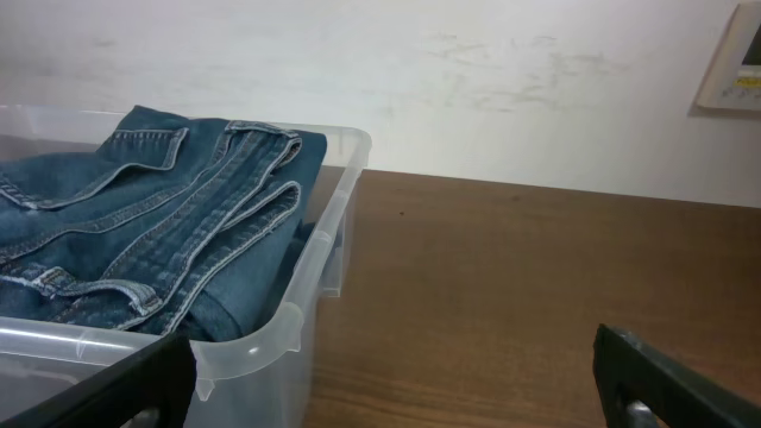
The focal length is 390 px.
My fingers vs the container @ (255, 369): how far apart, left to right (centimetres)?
4.4 centimetres to the left
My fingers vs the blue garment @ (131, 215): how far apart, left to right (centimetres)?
16.3 centimetres to the left
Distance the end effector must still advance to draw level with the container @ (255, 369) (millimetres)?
29 millimetres
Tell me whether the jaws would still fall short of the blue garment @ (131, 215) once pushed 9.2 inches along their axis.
no
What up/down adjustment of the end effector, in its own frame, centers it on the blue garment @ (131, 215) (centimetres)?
3.6 centimetres down
